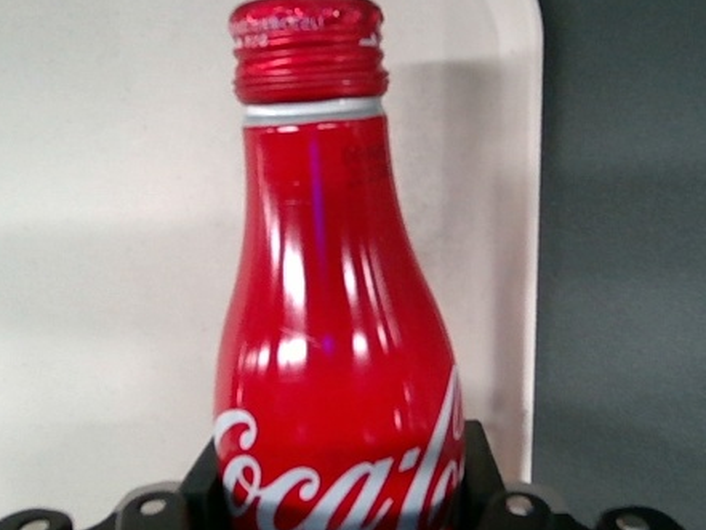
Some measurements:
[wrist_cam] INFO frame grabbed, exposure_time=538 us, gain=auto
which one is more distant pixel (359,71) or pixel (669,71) pixel (669,71)
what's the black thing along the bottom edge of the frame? the gripper's fingers
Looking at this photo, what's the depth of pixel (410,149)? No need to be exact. 17 cm
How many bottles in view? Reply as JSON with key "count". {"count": 1}
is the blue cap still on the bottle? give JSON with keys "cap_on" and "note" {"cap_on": true, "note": "the cap is red, not blue"}
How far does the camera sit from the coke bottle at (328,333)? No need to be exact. 11 cm
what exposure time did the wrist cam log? The log shows an exposure time of 538 us.
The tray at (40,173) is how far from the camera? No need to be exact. 18 cm
